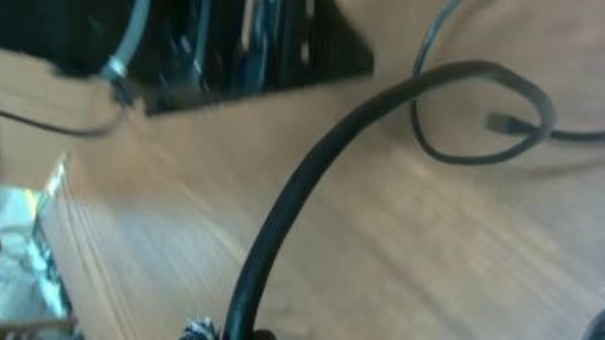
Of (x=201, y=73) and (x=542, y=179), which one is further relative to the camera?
(x=542, y=179)

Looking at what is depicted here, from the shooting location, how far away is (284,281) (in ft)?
1.524

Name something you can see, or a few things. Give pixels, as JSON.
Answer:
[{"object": "pinched black cord", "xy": [293, 192]}]

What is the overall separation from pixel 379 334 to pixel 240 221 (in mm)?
179

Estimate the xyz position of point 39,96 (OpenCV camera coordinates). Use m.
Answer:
(-0.374, -0.105, 0.746)

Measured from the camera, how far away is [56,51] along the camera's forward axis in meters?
0.220

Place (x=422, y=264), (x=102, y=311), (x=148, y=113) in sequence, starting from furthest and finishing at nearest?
(x=102, y=311) > (x=422, y=264) > (x=148, y=113)

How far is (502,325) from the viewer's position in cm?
34.1

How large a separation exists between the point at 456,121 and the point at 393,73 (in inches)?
2.72

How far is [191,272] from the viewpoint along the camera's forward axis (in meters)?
0.555

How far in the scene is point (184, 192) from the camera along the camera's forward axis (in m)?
0.590

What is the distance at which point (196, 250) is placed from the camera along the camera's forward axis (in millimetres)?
555

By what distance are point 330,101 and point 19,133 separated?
53.5cm

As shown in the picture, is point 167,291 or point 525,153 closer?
point 525,153

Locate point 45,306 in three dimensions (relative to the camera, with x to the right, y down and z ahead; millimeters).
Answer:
(-1254, 668, 2582)

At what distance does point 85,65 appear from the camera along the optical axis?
0.751ft

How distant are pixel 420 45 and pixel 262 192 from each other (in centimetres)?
19.0

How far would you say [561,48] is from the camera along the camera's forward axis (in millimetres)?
349
